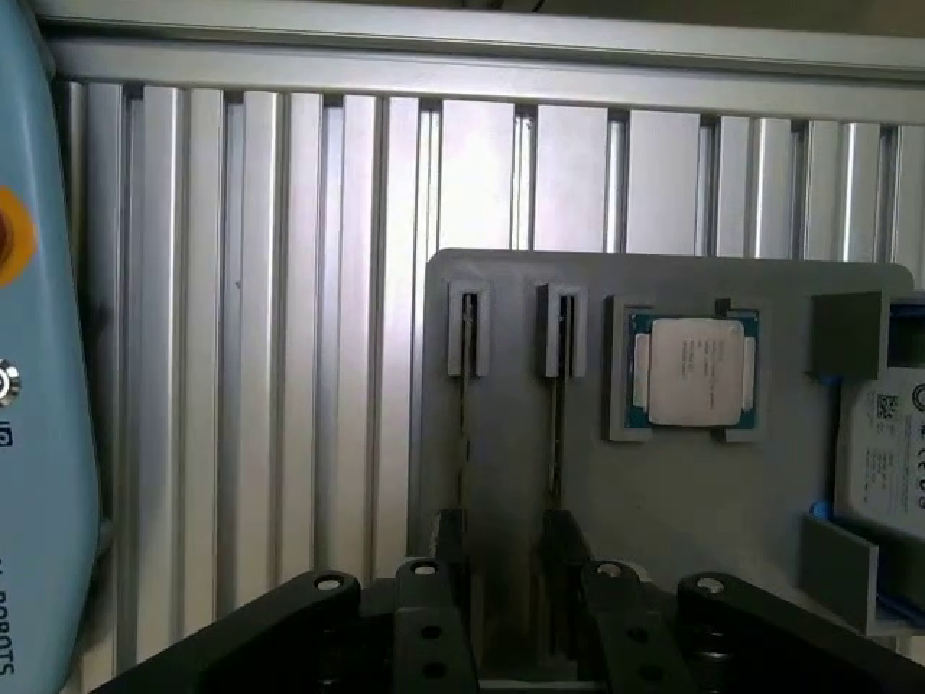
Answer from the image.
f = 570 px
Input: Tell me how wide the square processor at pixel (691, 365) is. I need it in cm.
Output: 5.1
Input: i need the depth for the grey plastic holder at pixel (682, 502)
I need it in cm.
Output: 23.7
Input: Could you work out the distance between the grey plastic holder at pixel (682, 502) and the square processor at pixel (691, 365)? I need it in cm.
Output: 6.0
